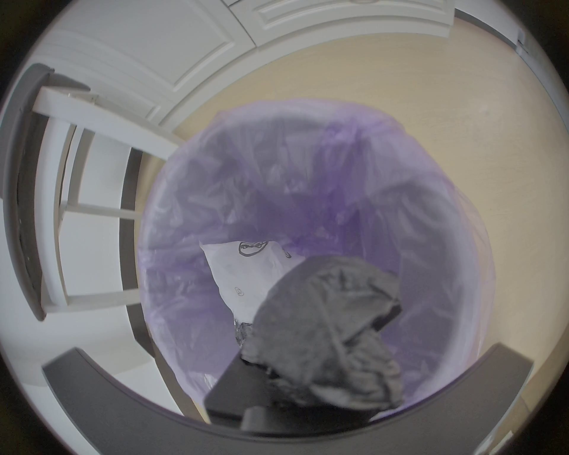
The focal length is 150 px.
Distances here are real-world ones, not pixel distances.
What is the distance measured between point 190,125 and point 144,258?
0.68 meters

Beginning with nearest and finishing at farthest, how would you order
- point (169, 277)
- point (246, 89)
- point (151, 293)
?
1. point (151, 293)
2. point (169, 277)
3. point (246, 89)

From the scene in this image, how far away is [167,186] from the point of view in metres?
0.10

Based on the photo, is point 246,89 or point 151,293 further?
point 246,89

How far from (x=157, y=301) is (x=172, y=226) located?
78mm

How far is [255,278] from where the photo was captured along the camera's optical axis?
0.357 feet

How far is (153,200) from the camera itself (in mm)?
103

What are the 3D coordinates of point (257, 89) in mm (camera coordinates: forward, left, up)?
(395, 87, 457)

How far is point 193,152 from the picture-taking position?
8.9 cm

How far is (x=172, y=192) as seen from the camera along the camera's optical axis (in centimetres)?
10.2

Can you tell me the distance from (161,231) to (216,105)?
0.62 m

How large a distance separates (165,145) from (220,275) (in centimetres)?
18.6

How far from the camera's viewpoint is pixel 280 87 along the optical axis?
36.0 cm

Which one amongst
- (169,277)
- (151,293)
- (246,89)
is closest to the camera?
(151,293)

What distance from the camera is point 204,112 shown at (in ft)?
1.62

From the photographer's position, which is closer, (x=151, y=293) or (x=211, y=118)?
(x=151, y=293)

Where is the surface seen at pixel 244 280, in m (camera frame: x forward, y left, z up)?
(0.111, 0.029, -0.039)

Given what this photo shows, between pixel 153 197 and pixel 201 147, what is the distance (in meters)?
0.06

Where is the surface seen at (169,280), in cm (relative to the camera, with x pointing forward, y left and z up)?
(13.3, 12.0, -5.5)

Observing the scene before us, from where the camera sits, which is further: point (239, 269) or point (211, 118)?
point (211, 118)

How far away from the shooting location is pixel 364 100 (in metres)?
0.27

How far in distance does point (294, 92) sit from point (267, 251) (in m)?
0.45

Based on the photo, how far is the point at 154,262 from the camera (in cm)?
11.6
